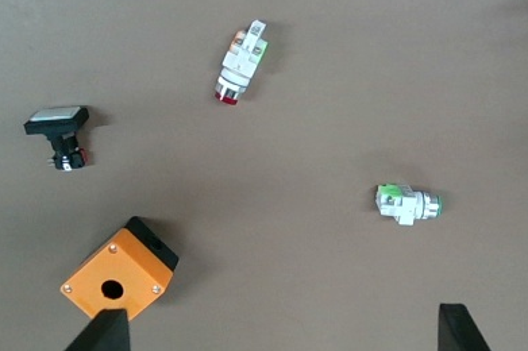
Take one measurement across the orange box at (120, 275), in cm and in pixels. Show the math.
Physical size ≈ 7.4 cm
Edge pixels: (95, 251), (149, 304)
Apparent size = √((149 - 95)² + (304 - 251)²) = 76 px
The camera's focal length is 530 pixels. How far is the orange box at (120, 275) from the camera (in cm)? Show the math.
Depth = focal length · physical size / apparent size = 530 · 7.4 / 76 = 51.6 cm
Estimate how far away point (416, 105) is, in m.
0.535
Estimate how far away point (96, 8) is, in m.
0.502
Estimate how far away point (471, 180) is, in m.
0.556
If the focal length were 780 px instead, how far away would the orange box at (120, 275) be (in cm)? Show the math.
Depth = focal length · physical size / apparent size = 780 · 7.4 / 76 = 75.9 cm
